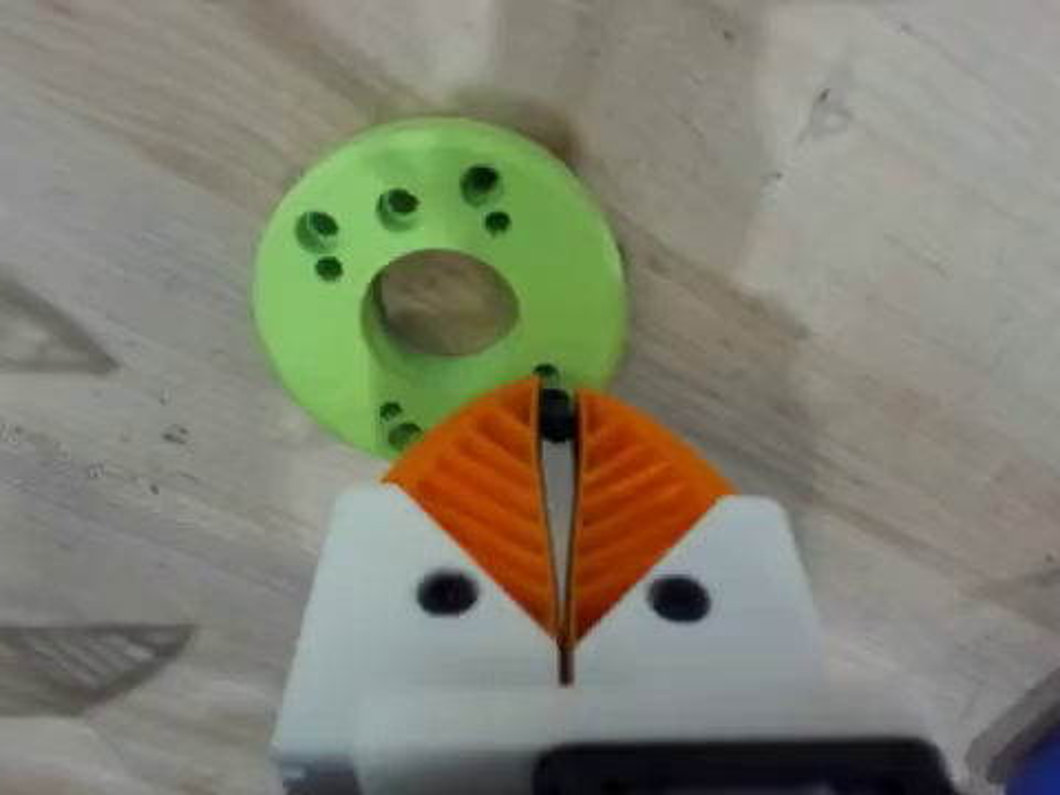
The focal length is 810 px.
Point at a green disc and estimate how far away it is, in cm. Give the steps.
Location: (438, 184)
Opposite edges: (262, 332), (603, 219)
Apparent size = √((603 - 262)² + (332 - 219)²) = 359 px
Real size ≈ 8.4 cm
Distance = focal length × real size / apparent size = 810 × 8.4 / 359 = 19.0 cm
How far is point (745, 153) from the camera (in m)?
0.191
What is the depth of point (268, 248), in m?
0.181
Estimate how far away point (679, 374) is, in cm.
22.1
